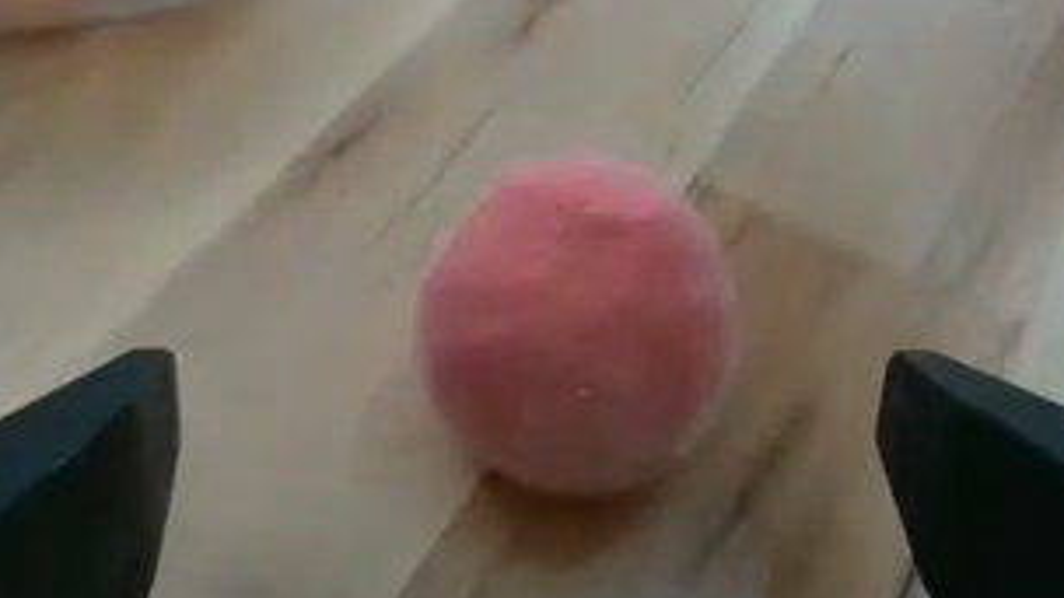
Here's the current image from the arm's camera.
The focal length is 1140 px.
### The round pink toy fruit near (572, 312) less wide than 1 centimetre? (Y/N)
N

